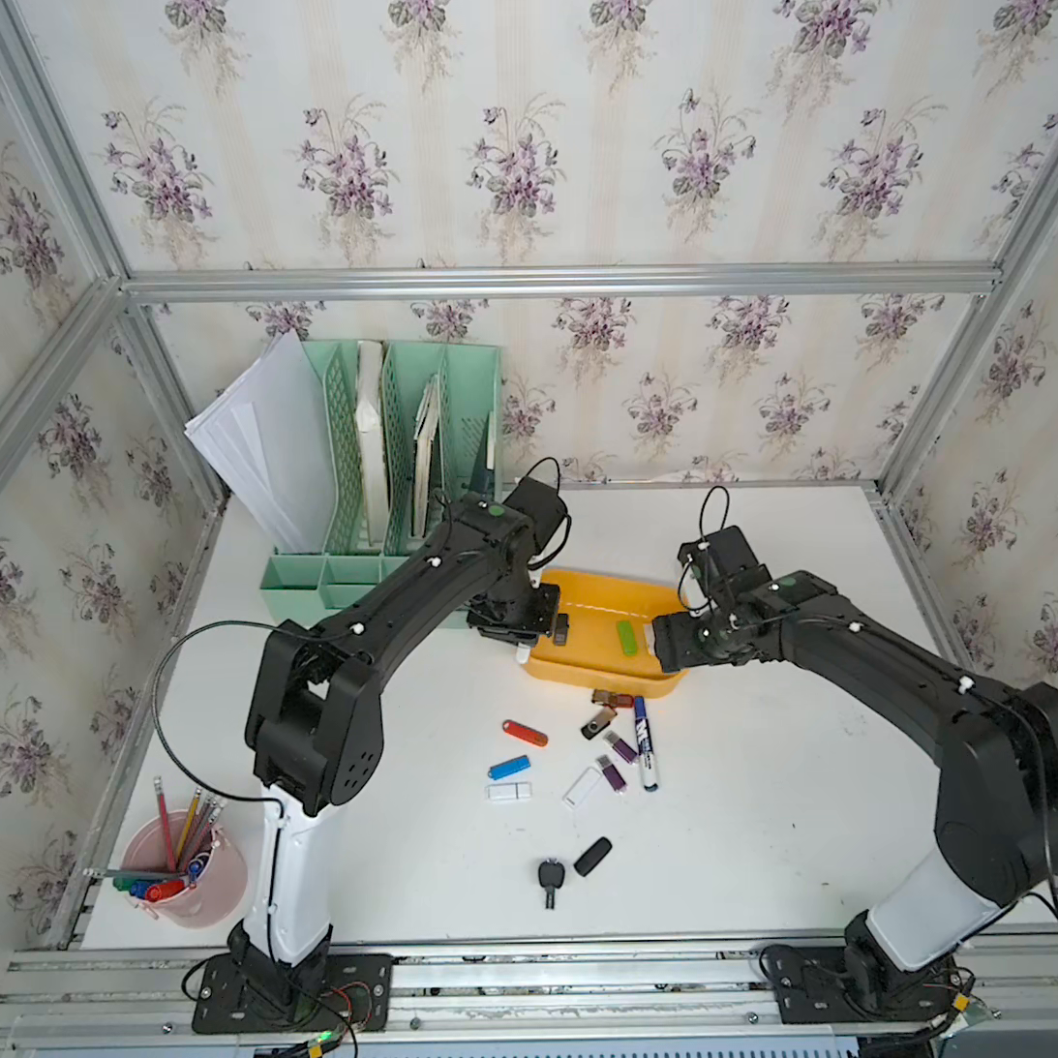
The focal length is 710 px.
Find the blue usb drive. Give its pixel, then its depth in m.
(519, 766), 0.907 m
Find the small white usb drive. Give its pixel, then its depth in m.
(496, 792), 0.884 m
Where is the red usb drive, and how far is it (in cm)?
(521, 731), 95.2 cm
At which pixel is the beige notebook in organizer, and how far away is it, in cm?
(427, 419), 102.3 cm
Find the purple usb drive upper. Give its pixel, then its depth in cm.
(618, 745), 92.8 cm
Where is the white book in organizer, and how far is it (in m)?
(370, 416), 0.943 m
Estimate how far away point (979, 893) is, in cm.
48.7
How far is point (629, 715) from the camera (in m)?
0.95
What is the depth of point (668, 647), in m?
0.83
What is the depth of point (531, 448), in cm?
122.5
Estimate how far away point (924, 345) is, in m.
1.07
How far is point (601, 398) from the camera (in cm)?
114.8
